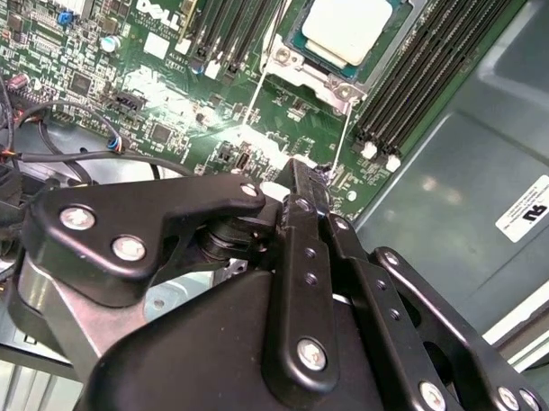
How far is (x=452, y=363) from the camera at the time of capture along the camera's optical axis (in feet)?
0.311

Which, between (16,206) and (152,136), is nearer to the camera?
(16,206)

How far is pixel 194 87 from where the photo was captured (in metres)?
0.233

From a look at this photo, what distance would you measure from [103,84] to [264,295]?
210 millimetres

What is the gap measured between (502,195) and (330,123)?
0.382 feet

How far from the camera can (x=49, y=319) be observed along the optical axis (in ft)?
0.228

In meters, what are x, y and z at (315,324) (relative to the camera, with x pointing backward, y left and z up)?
(-0.069, -0.008, -0.023)

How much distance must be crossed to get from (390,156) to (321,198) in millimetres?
126

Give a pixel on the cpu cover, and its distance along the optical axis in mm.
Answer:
(311,77), 223 mm

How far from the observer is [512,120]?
18.6 centimetres

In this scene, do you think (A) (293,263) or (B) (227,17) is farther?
(B) (227,17)

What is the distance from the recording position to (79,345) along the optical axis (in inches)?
2.49

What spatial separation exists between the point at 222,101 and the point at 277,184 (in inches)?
4.44

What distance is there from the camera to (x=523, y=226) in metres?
0.155

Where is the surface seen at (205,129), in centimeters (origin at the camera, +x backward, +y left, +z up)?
(-24.7, 4.8, 5.3)

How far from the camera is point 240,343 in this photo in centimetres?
6.6

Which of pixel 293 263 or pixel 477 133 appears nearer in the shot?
pixel 293 263

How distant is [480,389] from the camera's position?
0.270 ft
